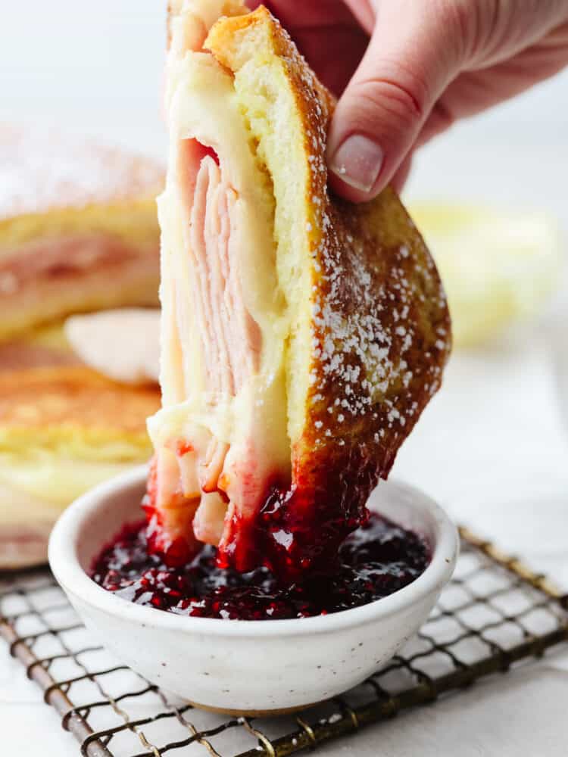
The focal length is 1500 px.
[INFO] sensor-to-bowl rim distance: 34 centimetres.
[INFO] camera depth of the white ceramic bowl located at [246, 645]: 34 centimetres.
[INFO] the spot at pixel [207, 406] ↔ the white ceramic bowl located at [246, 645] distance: 6 centimetres.
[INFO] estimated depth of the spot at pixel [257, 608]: 35 centimetres.
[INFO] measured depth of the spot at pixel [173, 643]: 34 centimetres.
